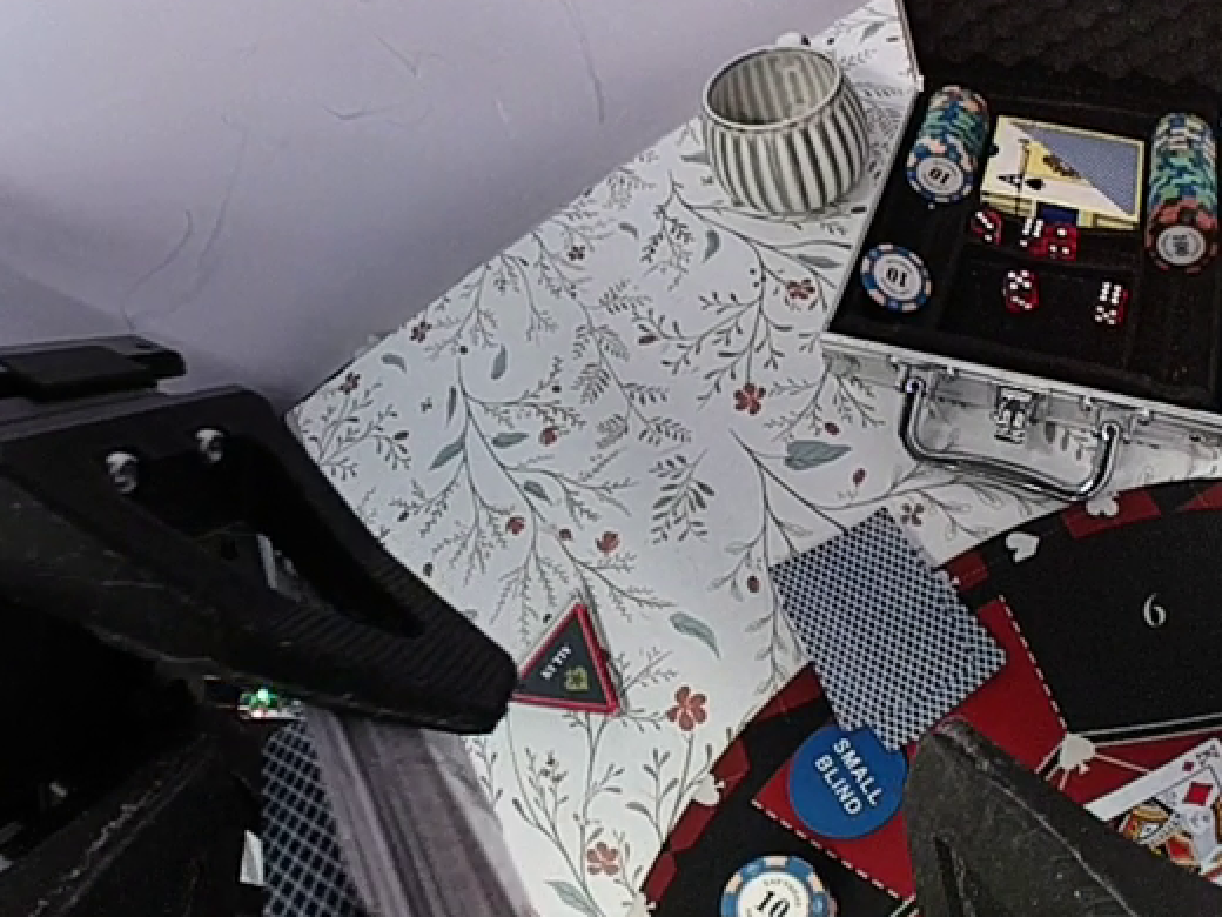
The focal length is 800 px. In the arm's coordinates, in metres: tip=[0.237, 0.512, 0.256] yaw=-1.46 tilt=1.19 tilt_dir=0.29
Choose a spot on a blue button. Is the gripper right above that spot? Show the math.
Blue button: pixel (844, 777)
Going straight down, the gripper lands at: (827, 869)
Offset right in the picture ≈ 0.012 m
Offset up in the picture ≈ 0.036 m
Picture right, in the arm's axes = (cos(yaw), sin(yaw)) = (cos(-1.46), sin(-1.46)) = (0.111, -0.994)
Picture up, in the arm's axes = (-sin(yaw), cos(yaw)) = (0.994, 0.111)
Move = offset right × picture right + offset up × picture up = 0.012 × (0.111, -0.994) + 0.036 × (0.994, 0.111) = (0.037, -0.008) m
Target = tip + move = (0.237, 0.512) + (0.037, -0.008) = (0.274, 0.504) m
Length of the move = √(0.037² + (-0.008)²) = 0.038 m
Lined up (within 0.02 m)? 0.038 ≥ 0.02, so no
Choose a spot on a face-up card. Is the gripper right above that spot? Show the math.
Face-up card: pixel (1183, 812)
Going straight down, the gripper lands at: (827, 869)
Offset right in the picture ≈ 0.142 m
Offset up in the picture ≈ -0.016 m (measured in the arm's xy plane; from this camera angle, the point appears above the landing spot)
Picture right, in the arm's axes = (cos(yaw), sin(yaw)) = (cos(-1.46), sin(-1.46)) = (0.111, -0.994)
Picture up, in the arm's axes = (-sin(yaw), cos(yaw)) = (0.994, 0.111)
Move = offset right × picture right + offset up × picture up = 0.142 × (0.111, -0.994) + (-0.016) × (0.994, 0.111) = (0.000, -0.143) m
Target = tip + move = (0.237, 0.512) + (0.000, -0.143) = (0.237, 0.369) m
Length of the move = √(0.000² + (-0.143)²) = 0.143 m
Lined up (within 0.02 m)? 0.143 ≥ 0.02, so no
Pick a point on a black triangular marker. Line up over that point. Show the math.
Black triangular marker: pixel (567, 673)
Going straight down, the gripper lands at: (827, 869)
Offset right in the picture ≈ -0.108 m
Offset up in the picture ≈ 0.106 m
Picture right, in the arm's axes = (cos(yaw), sin(yaw)) = (cos(-1.46), sin(-1.46)) = (0.111, -0.994)
Picture up, in the arm's axes = (-sin(yaw), cos(yaw)) = (0.994, 0.111)
Move = offset right × picture right + offset up × picture up = -0.108 × (0.111, -0.994) + 0.106 × (0.994, 0.111) = (0.093, 0.119) m
Target = tip + move = (0.237, 0.512) + (0.093, 0.119) = (0.330, 0.631) m
Length of the move = √(0.093² + 0.119²) = 0.151 m
Lined up already (within 0.02 m)? 0.151 ≥ 0.02, so no
